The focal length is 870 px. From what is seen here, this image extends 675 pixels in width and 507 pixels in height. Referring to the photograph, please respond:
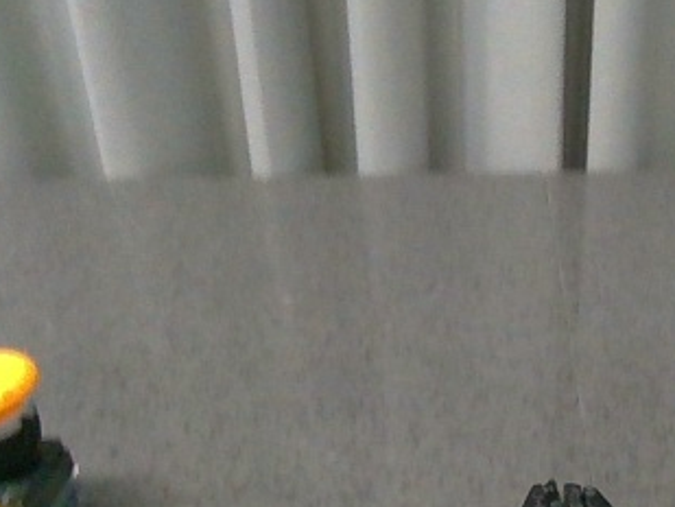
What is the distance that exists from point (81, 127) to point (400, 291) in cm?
36.0

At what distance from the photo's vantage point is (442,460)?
35.9 cm

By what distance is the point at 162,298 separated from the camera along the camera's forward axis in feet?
1.695

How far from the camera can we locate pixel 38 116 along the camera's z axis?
745mm

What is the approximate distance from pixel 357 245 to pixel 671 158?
0.931ft

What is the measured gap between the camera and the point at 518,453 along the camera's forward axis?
0.357 meters

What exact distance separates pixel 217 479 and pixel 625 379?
193 millimetres

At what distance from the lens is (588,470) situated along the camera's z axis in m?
0.343

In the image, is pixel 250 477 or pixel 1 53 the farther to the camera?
pixel 1 53

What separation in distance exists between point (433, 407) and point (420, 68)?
34.3 cm

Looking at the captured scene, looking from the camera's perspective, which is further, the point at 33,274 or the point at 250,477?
the point at 33,274

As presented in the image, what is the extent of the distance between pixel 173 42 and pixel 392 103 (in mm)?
174

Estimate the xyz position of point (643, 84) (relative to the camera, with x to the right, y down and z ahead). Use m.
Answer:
(0.227, -0.126, 0.630)

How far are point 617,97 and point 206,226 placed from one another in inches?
12.21

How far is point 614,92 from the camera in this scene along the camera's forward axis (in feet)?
2.067

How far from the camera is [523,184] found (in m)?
0.640

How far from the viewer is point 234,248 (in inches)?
22.59

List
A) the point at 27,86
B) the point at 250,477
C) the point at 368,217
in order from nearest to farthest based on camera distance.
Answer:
the point at 250,477 < the point at 368,217 < the point at 27,86

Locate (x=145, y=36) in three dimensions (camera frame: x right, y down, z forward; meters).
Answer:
(-0.140, -0.161, 0.686)

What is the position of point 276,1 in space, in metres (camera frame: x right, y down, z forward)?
(-0.042, -0.180, 0.650)

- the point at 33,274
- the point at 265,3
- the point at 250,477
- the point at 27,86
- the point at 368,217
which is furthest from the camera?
the point at 27,86

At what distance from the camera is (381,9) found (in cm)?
63.6
